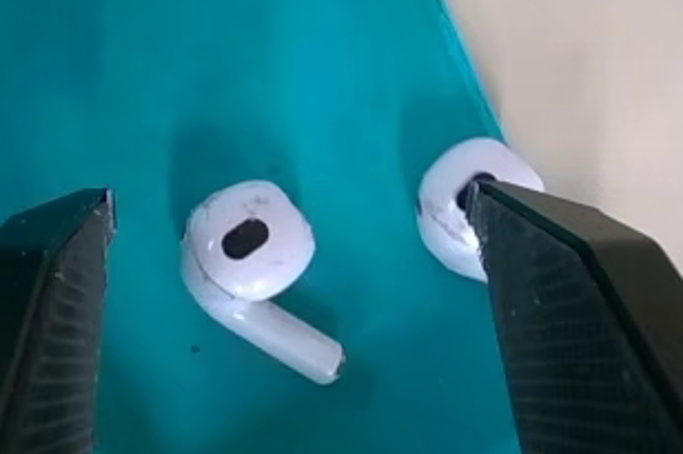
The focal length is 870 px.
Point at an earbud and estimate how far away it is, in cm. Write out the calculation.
Pixel: (249, 244)
Opposite edges: (230, 188), (274, 357)
Size in the image = √((274 - 230)² + (357 - 188)²) = 175 px
True size ≈ 2.9 cm
Depth = focal length × true size / size in the image = 870 × 2.9 / 175 = 14.4 cm
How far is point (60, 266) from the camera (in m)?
0.078
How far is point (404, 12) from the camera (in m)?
0.151
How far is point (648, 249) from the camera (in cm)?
7.6
